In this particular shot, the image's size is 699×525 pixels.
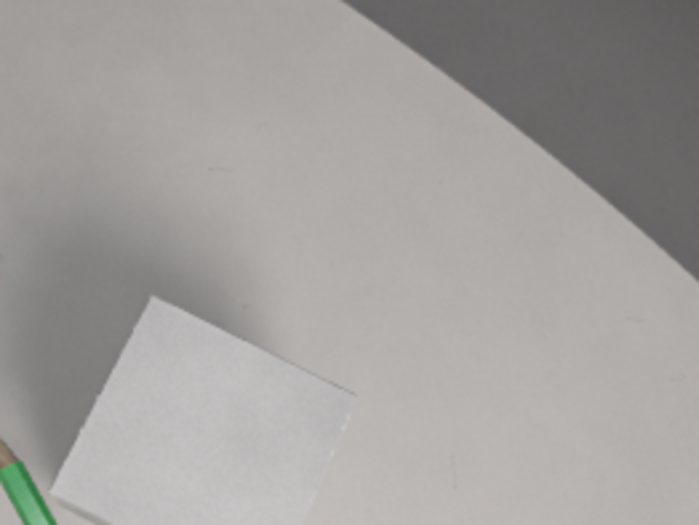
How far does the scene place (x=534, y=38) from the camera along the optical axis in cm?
120.3

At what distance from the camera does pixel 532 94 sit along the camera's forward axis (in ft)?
3.82

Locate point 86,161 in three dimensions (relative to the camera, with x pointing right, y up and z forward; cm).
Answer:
(-8.8, 3.5, 27.9)

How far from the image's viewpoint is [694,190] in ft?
3.91

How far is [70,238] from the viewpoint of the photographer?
10.55 inches

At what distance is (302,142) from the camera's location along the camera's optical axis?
303 millimetres

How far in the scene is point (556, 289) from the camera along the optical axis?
0.31 metres

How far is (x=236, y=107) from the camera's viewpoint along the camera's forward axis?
30.1 centimetres

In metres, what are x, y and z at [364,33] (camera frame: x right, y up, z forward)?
(0.008, 0.089, 0.328)

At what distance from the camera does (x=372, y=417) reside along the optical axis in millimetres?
275
